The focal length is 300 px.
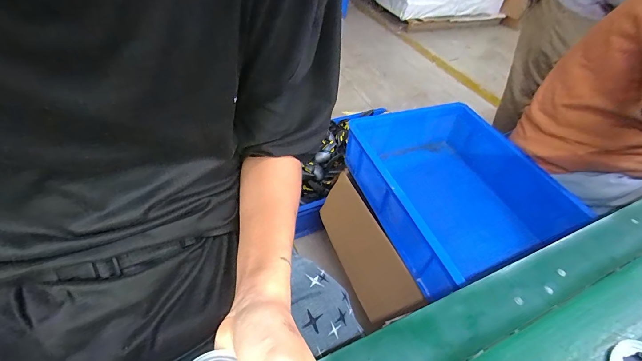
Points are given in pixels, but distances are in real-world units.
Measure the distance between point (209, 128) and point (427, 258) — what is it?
0.507 m

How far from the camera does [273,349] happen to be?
0.160m

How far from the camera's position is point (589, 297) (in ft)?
0.990

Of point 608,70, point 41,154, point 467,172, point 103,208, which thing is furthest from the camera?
point 467,172

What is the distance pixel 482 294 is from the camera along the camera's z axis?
301 mm

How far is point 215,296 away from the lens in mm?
298

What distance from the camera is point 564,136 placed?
68.5 centimetres

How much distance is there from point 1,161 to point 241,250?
17.1 centimetres

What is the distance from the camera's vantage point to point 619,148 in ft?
2.015

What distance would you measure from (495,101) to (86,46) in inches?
76.20

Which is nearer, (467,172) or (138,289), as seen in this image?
(138,289)

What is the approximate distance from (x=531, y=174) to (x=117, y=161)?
2.758 ft

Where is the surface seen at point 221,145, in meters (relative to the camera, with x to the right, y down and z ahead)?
(-0.092, -0.032, 0.281)

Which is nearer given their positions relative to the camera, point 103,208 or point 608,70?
point 103,208

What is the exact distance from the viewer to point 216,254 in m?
0.316

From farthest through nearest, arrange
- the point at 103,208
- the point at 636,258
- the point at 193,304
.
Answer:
the point at 636,258 → the point at 193,304 → the point at 103,208

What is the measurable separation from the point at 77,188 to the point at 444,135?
0.924m

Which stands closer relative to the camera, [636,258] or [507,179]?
[636,258]

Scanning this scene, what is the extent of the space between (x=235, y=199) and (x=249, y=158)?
5.3 cm

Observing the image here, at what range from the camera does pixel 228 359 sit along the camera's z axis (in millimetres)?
198

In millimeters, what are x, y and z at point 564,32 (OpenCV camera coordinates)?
(729, -443, 910)

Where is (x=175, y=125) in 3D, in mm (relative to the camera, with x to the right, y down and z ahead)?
(-113, -43, 237)

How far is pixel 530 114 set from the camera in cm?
74.8
